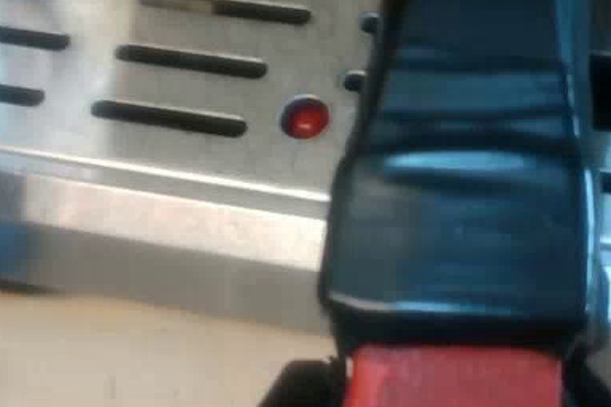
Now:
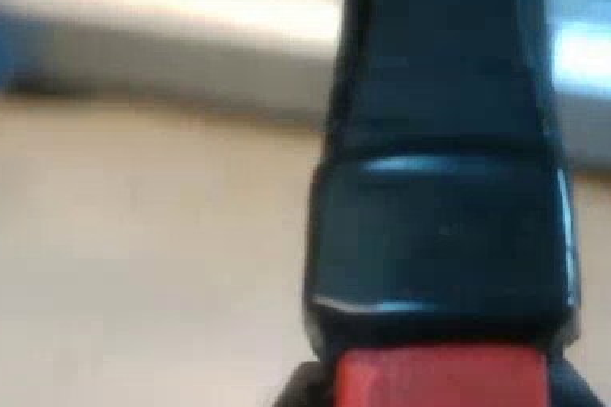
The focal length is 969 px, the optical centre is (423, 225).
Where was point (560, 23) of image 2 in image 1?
hidden
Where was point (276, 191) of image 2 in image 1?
[270, 380]
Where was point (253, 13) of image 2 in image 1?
[236, 225]
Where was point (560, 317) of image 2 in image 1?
on the gripper
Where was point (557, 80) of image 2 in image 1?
hidden
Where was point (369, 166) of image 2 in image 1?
moved
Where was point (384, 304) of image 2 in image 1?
moved
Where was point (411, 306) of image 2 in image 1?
moved
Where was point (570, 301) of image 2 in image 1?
on the gripper
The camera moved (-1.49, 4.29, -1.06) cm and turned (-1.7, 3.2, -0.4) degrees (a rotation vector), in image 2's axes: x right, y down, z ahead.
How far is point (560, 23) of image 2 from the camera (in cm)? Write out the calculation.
Match in image 1: hidden, so can't triangulate
Estimated depth ~ 22.2 cm
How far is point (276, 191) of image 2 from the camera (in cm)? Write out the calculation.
Match in image 1: (270, 380)
Lens distortion: small
Without the rotation = (270, 380) rotated by (1.7, -3.2, 0.4) degrees = (214, 351)
Disparity in y = 351 - 191 = 160 px
Pixels from centre = 351 - 225 = 126 px
Depth = (focal length * move down - pixels from centre * move ahead) / disparity = (969 * 4.29 - 126 * (-1.06)) / 160 = (4157.01 - (-133.56)) / 160 = 4290.57 / 160 = 26.8 cm
